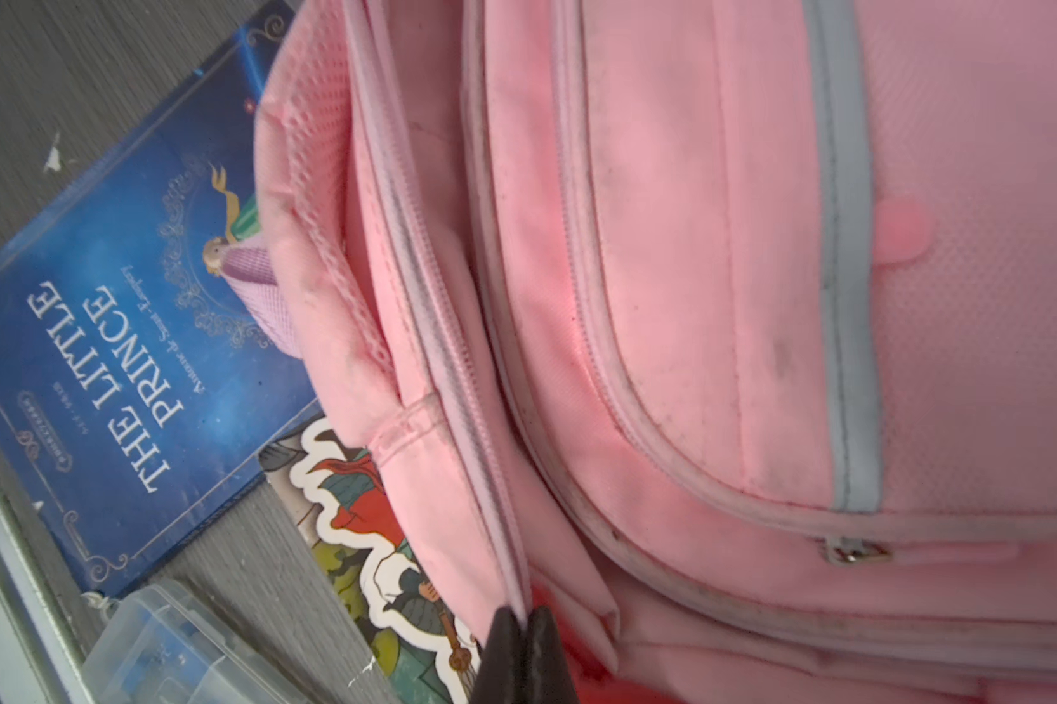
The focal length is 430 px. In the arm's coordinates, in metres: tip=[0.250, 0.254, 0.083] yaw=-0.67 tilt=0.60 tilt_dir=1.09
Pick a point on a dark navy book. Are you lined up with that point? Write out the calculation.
Dark navy book: pixel (124, 376)
Spot straight below the gripper: (558, 613)
Error right in the picture ≈ -0.189 m
Error up in the picture ≈ 0.062 m
Picture right, in the arm's axes = (cos(yaw), sin(yaw)) = (cos(-0.67), sin(-0.67)) = (0.784, -0.621)
Picture up, in the arm's axes = (-sin(yaw), cos(yaw)) = (0.621, 0.784)
Move = error right × picture right + error up × picture up = -0.189 × (0.784, -0.621) + 0.062 × (0.621, 0.784) = (-0.110, 0.166) m
Goal = tip + move = (0.250, 0.254) + (-0.110, 0.166) = (0.140, 0.420) m
Length of the move = √((-0.110)² + 0.166²) = 0.199 m
Lined up (within 0.02 m)? 0.199 ≥ 0.02, so no
